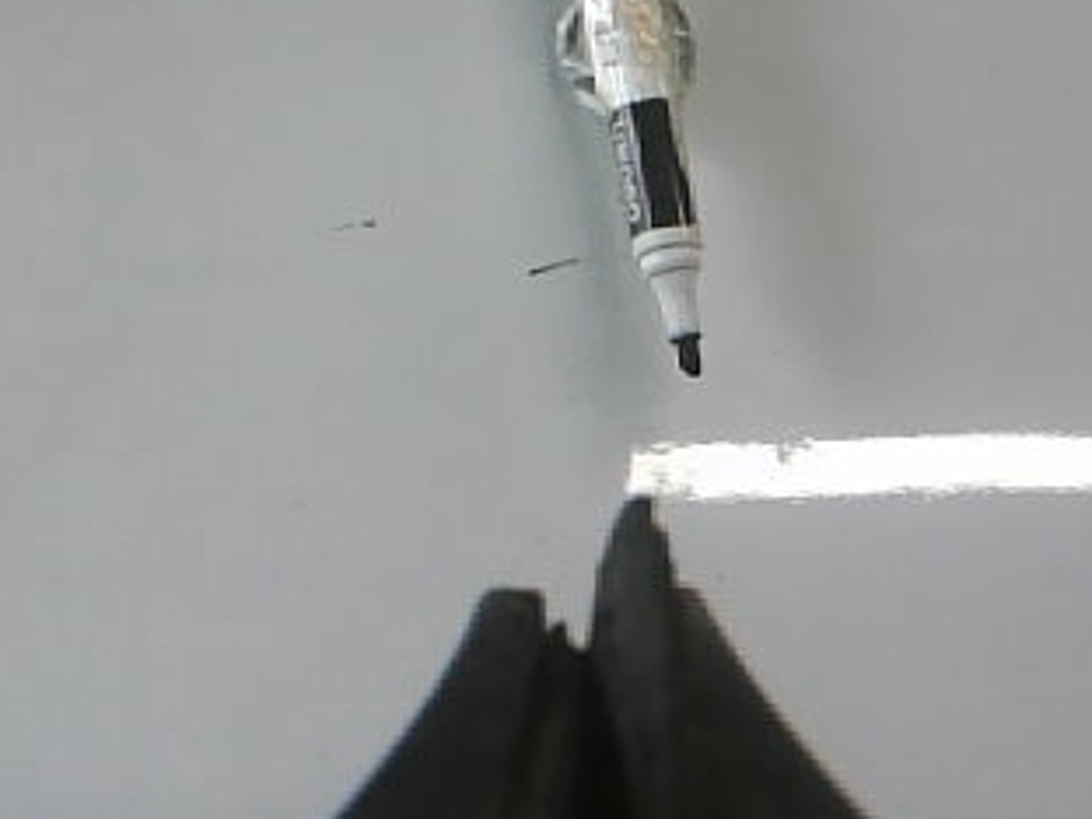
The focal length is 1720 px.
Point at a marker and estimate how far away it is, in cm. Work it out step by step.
Position in the image: (621, 36)
Edges: (569, 73), (692, 67)
Apparent size = √((692 - 569)² + (73 - 67)²) = 123 px
Physical size ≈ 2.8 cm
Distance from the camera = focal length × physical size / apparent size = 1720 × 2.8 / 123 = 39.2 cm
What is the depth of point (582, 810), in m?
0.102
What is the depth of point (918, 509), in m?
0.368
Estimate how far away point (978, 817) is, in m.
0.357
